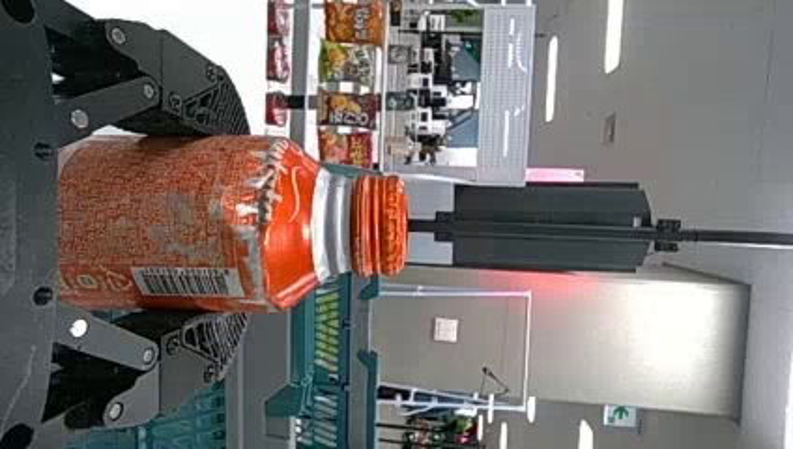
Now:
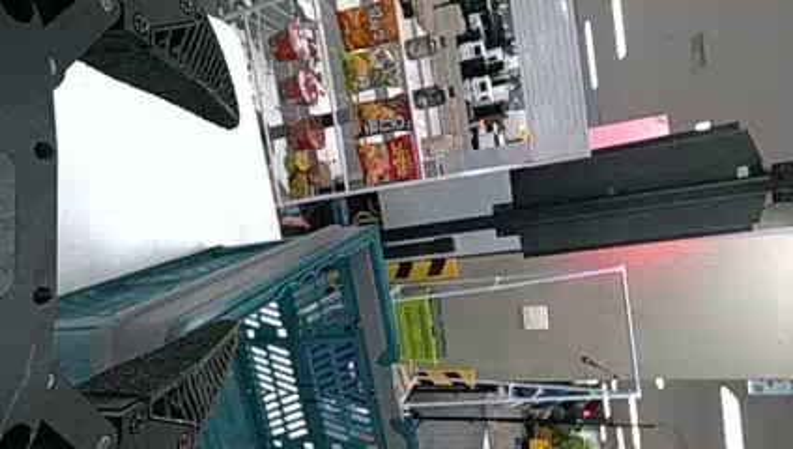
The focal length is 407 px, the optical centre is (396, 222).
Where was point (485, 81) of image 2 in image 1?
[426, 112]
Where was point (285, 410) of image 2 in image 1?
hidden
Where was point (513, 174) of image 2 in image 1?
[457, 189]
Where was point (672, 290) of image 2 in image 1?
[564, 321]
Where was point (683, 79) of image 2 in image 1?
[595, 149]
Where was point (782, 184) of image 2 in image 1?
[663, 236]
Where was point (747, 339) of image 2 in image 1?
[613, 370]
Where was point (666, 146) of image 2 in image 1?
[585, 190]
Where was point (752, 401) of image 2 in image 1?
[605, 431]
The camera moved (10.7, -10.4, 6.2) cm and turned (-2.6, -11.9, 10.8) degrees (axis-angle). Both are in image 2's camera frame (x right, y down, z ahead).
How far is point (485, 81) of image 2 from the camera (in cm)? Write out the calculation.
Same point in image 1: (426, 112)
Lens distortion: small
Corrected for the turn = (426, 112) rotated by (2.6, 11.9, -10.8) degrees = (490, 76)
Parallax in x = 490 - 485 = 5 px, too small to triangulate
Estimated depth ≈ 754.4 cm
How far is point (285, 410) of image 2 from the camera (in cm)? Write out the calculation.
Same point in image 1: hidden, so can't triangulate
Estimated depth ≈ 57.3 cm
